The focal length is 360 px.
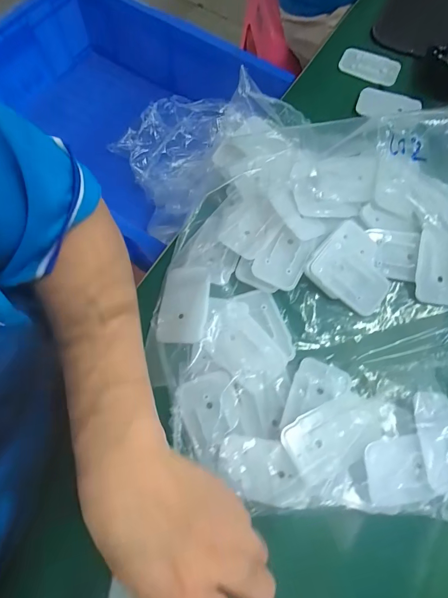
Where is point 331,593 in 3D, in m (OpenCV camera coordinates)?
(0.075, 0.205, 0.250)

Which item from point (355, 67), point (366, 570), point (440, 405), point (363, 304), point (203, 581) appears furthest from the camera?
point (355, 67)

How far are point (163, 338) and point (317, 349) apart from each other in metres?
0.131

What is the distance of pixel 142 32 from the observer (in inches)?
26.46

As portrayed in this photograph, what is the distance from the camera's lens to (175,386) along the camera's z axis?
0.872 feet

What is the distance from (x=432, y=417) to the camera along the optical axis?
0.900ft

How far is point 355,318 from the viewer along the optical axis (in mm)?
318

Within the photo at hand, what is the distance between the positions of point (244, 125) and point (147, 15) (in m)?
0.450

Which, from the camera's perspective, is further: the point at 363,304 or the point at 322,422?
the point at 363,304

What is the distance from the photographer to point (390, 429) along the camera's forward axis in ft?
0.910

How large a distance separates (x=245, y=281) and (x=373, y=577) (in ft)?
0.781

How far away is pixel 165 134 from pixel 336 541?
625 mm

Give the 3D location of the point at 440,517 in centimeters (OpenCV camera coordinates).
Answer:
(15.5, 15.6, 25.7)

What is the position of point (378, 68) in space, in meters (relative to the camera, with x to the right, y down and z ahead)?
(0.185, -0.277, 0.431)

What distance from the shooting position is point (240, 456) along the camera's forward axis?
0.260 meters

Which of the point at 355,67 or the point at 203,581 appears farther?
the point at 355,67

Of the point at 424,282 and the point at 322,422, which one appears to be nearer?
the point at 322,422

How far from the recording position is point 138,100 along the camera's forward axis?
0.787 m

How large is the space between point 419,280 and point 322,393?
0.141m

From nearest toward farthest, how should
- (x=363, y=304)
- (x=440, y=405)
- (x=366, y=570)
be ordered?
(x=366, y=570), (x=440, y=405), (x=363, y=304)

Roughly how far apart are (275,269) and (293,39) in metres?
0.714

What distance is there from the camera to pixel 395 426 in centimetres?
27.9

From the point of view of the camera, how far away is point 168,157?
0.612m
